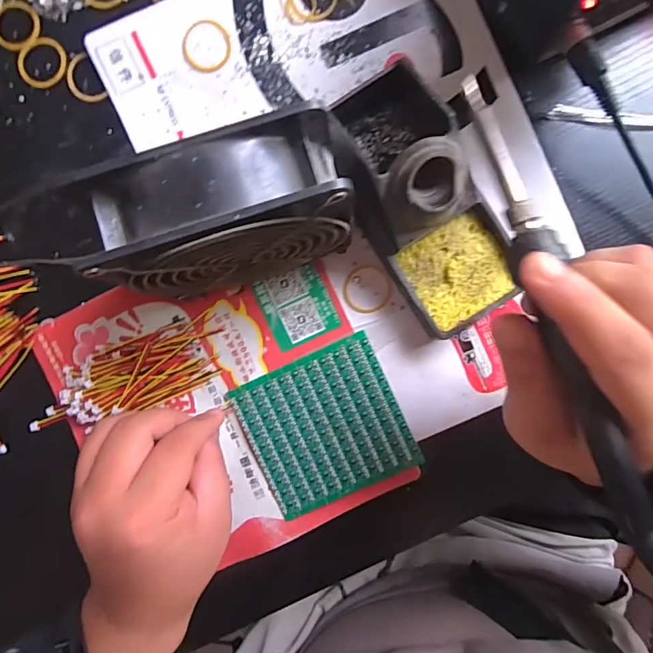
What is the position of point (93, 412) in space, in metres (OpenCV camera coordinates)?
(-0.146, 0.054, 0.294)

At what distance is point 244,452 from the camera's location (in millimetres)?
307

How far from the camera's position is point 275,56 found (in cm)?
29.7

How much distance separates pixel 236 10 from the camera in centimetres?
29.3

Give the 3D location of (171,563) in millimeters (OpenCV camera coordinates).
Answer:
(-81, 123, 244)

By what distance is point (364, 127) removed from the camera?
29.5 cm

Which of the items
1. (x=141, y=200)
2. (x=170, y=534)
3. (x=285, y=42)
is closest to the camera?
(x=141, y=200)

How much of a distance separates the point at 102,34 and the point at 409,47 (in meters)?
0.20

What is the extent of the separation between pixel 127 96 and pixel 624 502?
0.34 meters

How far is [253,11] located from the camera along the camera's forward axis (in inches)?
11.55

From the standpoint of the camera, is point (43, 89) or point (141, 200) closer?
point (141, 200)

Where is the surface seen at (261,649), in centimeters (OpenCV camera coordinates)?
(-5.9, 29.6, 42.8)

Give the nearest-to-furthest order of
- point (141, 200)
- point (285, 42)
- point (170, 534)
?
point (141, 200)
point (170, 534)
point (285, 42)

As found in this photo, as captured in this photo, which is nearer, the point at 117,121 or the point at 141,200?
the point at 141,200

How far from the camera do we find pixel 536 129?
11.81 inches

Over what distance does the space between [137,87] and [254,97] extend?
7.5cm

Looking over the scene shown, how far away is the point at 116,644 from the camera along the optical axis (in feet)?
0.84

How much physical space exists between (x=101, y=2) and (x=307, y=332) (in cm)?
25.0

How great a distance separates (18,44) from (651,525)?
425mm

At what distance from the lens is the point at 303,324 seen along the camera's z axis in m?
0.30

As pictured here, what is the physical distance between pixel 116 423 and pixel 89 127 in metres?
0.19

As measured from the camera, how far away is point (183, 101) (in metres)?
0.30
